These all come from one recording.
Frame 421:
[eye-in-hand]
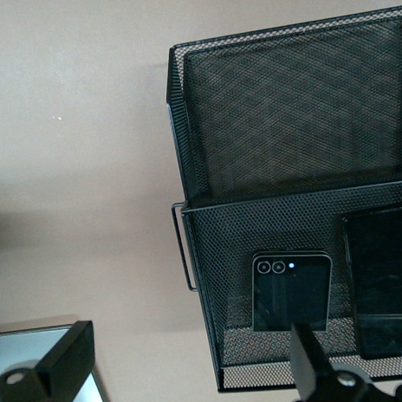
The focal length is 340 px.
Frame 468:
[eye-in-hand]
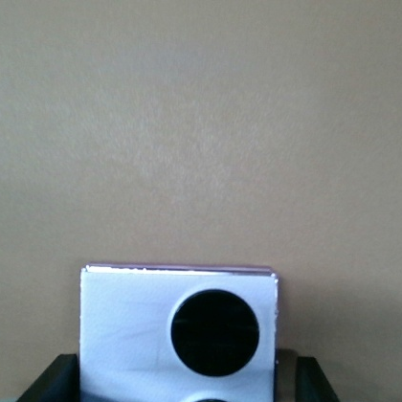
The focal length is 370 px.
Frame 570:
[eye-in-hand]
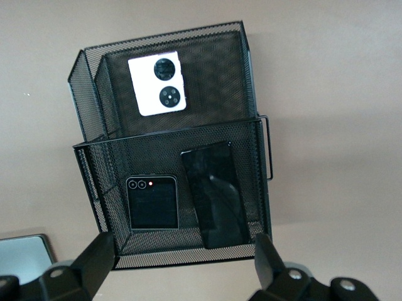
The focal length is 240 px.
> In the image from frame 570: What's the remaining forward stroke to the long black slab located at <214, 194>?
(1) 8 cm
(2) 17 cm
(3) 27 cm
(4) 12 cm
2
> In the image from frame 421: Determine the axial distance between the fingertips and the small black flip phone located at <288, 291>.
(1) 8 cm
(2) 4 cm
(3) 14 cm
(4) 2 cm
3
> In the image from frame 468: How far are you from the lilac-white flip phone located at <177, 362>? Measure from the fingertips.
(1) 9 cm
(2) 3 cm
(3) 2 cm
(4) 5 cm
2
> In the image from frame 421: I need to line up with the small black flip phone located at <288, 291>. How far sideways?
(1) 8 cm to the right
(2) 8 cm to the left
1
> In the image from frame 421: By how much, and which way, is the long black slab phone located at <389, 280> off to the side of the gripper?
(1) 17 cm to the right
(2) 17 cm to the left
1
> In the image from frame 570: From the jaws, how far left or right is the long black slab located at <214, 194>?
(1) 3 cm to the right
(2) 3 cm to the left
1
